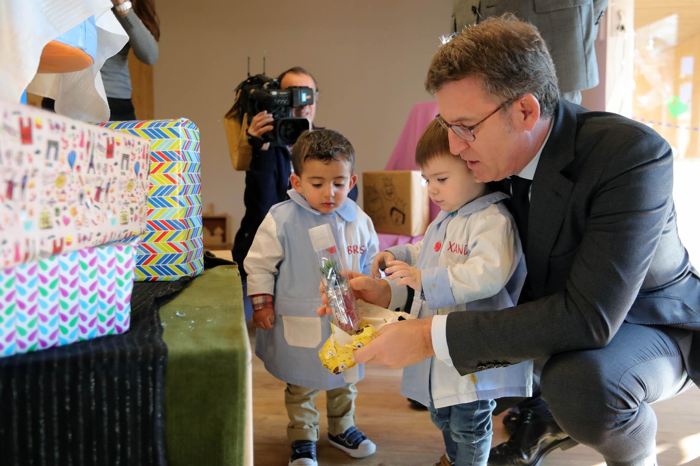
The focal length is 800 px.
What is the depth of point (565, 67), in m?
1.861
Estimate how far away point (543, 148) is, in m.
1.259
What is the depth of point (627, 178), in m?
1.157
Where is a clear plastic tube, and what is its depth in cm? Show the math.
Position in the image: (335, 279)
Endpoints: (318, 227), (352, 334)
Size in pixels = sqrt((352 - 318)^2 + (334 - 227)^2) = 112 px
Actual size: about 17.3 cm
Depth = focal length * actual size / size in pixels = 800 * 17.3 / 112 = 123.6 cm
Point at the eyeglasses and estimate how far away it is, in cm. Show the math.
Position in the image: (467, 129)
Endpoints: (447, 130), (514, 99)
Size in pixels = sqrt((514 - 447)^2 + (130 - 99)^2) = 74 px
Actual size: about 11.3 cm
Depth = focal length * actual size / size in pixels = 800 * 11.3 / 74 = 122.2 cm
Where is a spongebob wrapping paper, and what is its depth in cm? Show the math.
Position in the image: (348, 343)
Endpoints: (323, 364), (388, 309)
Size in pixels = sqrt((388 - 323)^2 + (364 - 309)^2) = 85 px
Actual size: about 12.7 cm
Depth = focal length * actual size / size in pixels = 800 * 12.7 / 85 = 119.5 cm
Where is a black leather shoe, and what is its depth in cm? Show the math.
Position in the image: (530, 441)
Endpoints: (488, 459), (561, 429)
Size in pixels = sqrt((561 - 488)^2 + (459 - 429)^2) = 79 px
Actual size: about 15.3 cm
Depth = focal length * actual size / size in pixels = 800 * 15.3 / 79 = 154.9 cm
